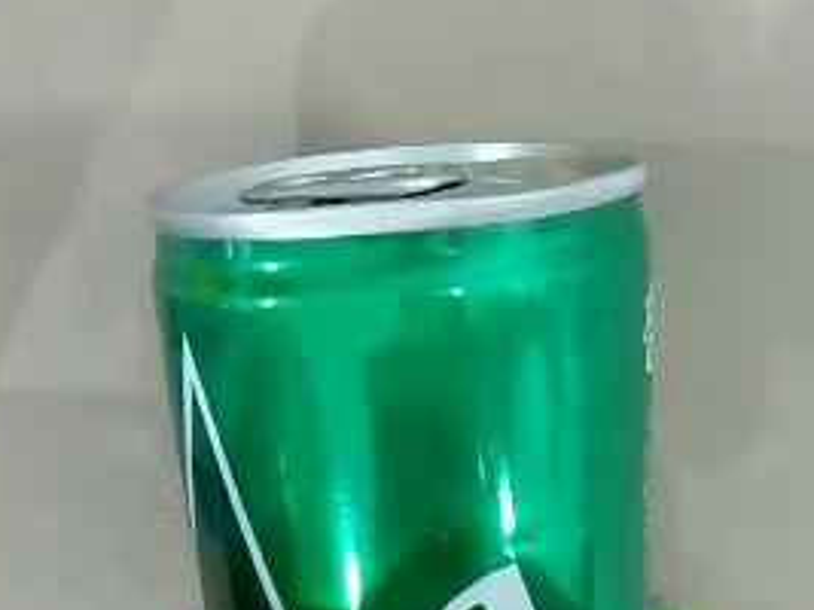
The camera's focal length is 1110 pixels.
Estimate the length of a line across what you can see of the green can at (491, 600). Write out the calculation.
Real size ≈ 4.6 cm
Opposite edges: (206, 609), (645, 596)
Size in the image = √((645 − 206)² + (609 − 596)²) = 439 px
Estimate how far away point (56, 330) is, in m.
0.150
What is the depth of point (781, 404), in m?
0.143
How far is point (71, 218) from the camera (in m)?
0.145
